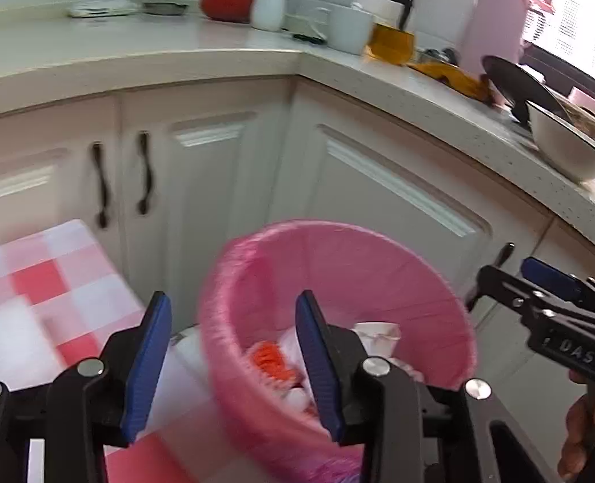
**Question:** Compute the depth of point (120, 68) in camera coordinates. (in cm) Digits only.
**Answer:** 29.5

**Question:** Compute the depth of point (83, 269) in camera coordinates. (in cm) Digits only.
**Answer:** 32.3

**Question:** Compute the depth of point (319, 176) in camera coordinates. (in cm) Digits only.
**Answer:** 58.4

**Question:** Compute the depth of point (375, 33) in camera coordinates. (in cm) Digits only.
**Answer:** 59.3

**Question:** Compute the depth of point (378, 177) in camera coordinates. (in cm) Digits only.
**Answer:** 51.3

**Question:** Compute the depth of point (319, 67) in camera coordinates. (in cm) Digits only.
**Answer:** 47.2

